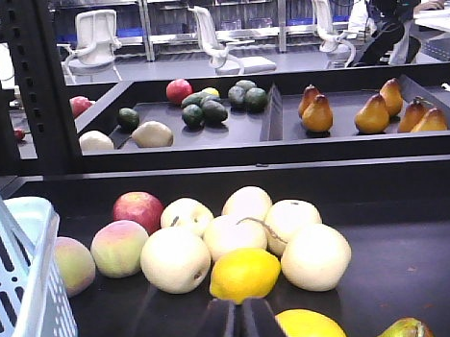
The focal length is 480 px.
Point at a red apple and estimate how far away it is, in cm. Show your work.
Pixel: (180, 88)
Edge pixels: (168, 99), (187, 82)
Size in the image = √((187 - 168)² + (99 - 82)²) = 25 px
True size ≈ 7.7 cm
Distance = focal length × true size / size in the image = 480 × 7.7 / 25 = 147.8 cm
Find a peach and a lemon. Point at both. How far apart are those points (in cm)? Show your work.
Peach: at (117, 242), depth ≈ 61.8 cm
Lemon: at (246, 273), depth ≈ 54.3 cm
Offset across the image ≈ 16.8 cm
Depth offset = 61.8 - 54.3 = 7.5 cm
Total distance = √(offset across the image² + depth offset²) = √(16.8² + 7.5²) = 18.4 cm
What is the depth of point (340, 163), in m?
0.780
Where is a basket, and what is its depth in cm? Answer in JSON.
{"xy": [2, 326], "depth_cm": 50.1}
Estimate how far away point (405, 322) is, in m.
0.399
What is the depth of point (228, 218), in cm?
63.7
